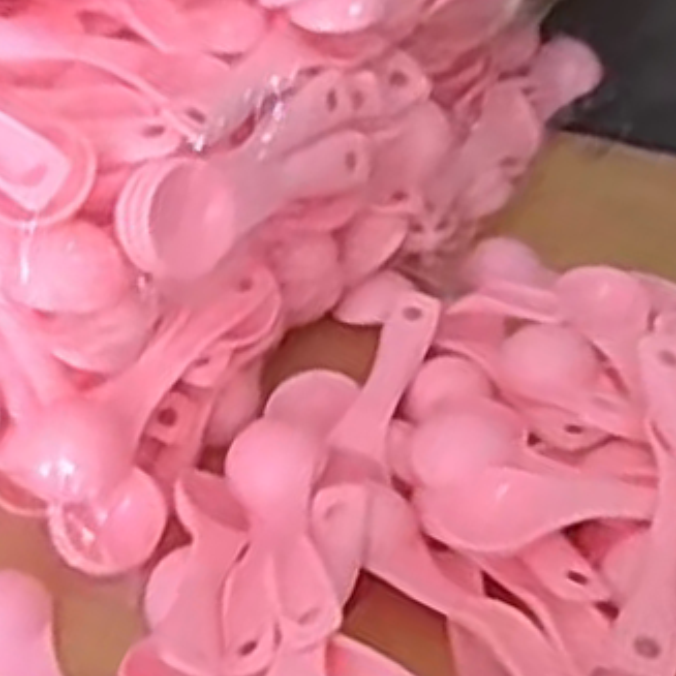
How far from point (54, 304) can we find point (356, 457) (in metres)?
0.129

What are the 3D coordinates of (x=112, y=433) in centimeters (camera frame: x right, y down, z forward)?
(-7.9, 3.3, 47.7)

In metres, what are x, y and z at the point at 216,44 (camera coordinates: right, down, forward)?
(-0.042, -0.100, 0.466)

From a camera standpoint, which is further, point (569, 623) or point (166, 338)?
point (166, 338)

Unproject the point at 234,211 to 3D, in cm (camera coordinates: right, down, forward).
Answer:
(-3.3, -4.0, 43.8)

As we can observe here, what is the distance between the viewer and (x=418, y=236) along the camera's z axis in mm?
576

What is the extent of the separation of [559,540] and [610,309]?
4.53 inches

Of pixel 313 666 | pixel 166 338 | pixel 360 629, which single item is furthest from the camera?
pixel 166 338

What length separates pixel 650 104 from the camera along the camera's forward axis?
2.351 ft

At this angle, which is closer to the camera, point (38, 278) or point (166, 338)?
point (38, 278)

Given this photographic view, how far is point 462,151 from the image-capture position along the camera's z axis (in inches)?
24.23

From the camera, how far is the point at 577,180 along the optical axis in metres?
0.647

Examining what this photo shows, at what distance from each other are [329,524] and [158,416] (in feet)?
0.297

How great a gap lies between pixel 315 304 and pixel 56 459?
0.406 ft

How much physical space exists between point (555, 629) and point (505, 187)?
267mm

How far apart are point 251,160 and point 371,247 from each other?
0.112 metres

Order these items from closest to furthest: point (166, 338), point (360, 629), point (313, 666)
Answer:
point (313, 666) < point (360, 629) < point (166, 338)

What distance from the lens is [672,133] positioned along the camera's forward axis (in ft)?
2.281

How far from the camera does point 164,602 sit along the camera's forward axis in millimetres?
443

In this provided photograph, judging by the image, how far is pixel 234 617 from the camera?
426mm

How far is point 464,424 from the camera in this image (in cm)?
47.1

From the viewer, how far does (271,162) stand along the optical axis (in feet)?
1.488

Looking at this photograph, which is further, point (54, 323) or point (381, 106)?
point (381, 106)
